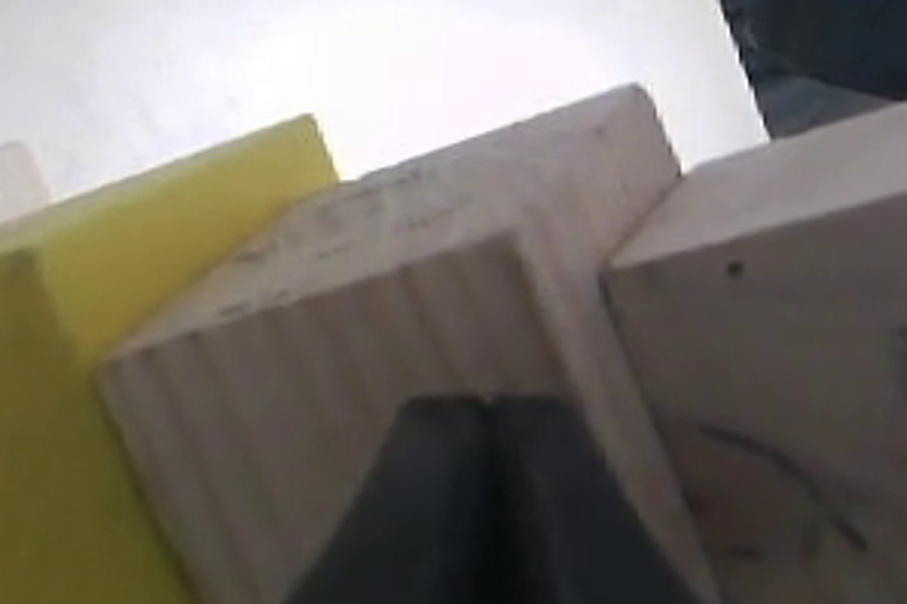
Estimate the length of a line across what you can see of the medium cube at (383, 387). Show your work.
Physical size ≈ 5.2 cm
Endpoints: (114, 417), (624, 361)
Apparent size = √((624 − 114)² + (417 − 361)²) = 513 px
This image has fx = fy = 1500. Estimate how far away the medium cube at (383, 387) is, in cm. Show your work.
Depth = focal length × physical size ÷ apparent size = 1500 × 5.2 ÷ 513 = 15.2 cm
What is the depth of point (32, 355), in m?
0.153
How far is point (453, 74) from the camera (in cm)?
57.4
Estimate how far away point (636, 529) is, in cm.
9.4
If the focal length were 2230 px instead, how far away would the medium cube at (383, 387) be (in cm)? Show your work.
Depth = focal length × physical size ÷ apparent size = 2230 × 5.2 ÷ 513 = 22.6 cm
